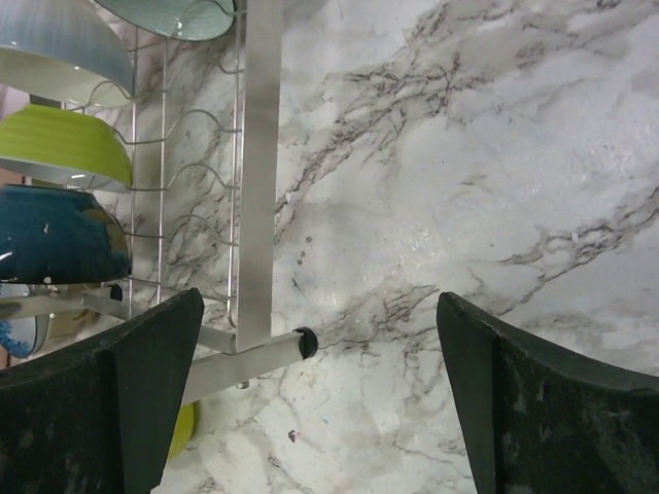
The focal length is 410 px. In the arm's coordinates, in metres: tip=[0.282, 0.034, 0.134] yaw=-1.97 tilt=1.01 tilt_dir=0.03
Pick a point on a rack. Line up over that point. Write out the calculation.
Rack: at (245, 349)
Where the gripper would land: (433, 282)
Gap right in the image ~ -0.092 m
Gap up in the image ~ -0.038 m
Image right, in the arm's axes = (cos(yaw), sin(yaw)) = (cos(-1.97), sin(-1.97)) = (-0.389, -0.921)
Image up, in the arm's axes = (-sin(yaw), cos(yaw)) = (0.921, -0.389)
Move = gap right * image right + gap up * image up = -0.092 * (-0.389, -0.921) + (-0.038) * (0.921, -0.389) = (0.001, 0.100) m
Goal = tip + move = (0.282, 0.034) + (0.001, 0.100) = (0.283, 0.134) m
Distance to move = sqrt(0.001**2 + 0.100**2) = 0.100 m
Lined up to begin with (within 0.02 m)? 0.100 >= 0.02, so no
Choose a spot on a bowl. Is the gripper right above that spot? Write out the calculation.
Bowl: at (60, 50)
Where the gripper would land: (433, 282)
Gap right in the image ~ -0.212 m
Gap up in the image ~ 0.159 m
Image right, in the arm's axes = (cos(yaw), sin(yaw)) = (cos(-1.97), sin(-1.97)) = (-0.389, -0.921)
Image up, in the arm's axes = (-sin(yaw), cos(yaw)) = (0.921, -0.389)
Move = gap right * image right + gap up * image up = -0.212 * (-0.389, -0.921) + 0.159 * (0.921, -0.389) = (0.229, 0.133) m
Goal = tip + move = (0.282, 0.034) + (0.229, 0.133) = (0.511, 0.167) m
Distance to move = sqrt(0.229**2 + 0.133**2) = 0.265 m
Lined up (within 0.02 m)? 0.265 >= 0.02, so no
